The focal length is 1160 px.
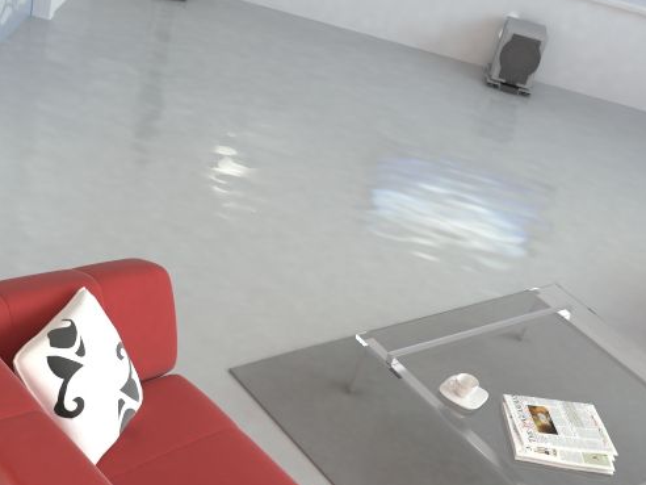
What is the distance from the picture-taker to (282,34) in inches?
290

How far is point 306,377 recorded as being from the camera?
436 centimetres

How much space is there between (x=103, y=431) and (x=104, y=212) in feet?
6.71

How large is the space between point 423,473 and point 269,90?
3.09m

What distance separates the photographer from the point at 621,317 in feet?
17.6

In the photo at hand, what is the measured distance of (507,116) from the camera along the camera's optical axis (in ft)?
23.3

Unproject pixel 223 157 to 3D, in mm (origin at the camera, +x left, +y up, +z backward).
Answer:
(491, 420, -5761)

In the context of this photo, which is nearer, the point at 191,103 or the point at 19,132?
the point at 19,132

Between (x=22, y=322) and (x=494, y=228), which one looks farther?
(x=494, y=228)

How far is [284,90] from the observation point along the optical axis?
664cm

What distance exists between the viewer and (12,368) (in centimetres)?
317

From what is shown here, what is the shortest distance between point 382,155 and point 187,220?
4.73 feet

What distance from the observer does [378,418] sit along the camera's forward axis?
14.0 ft

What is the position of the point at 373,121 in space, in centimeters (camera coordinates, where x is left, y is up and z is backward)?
(-28, 67, -656)

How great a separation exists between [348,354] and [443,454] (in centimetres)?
60

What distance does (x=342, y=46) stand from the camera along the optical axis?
7432 mm

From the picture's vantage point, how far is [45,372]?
9.86ft

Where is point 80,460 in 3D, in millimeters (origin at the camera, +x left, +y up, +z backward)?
(564, -507, -2671)

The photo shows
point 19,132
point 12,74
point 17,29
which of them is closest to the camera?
point 19,132

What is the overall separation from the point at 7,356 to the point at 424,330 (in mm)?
1704

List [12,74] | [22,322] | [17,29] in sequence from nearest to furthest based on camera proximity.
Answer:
[22,322] < [12,74] < [17,29]

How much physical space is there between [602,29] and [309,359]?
398cm
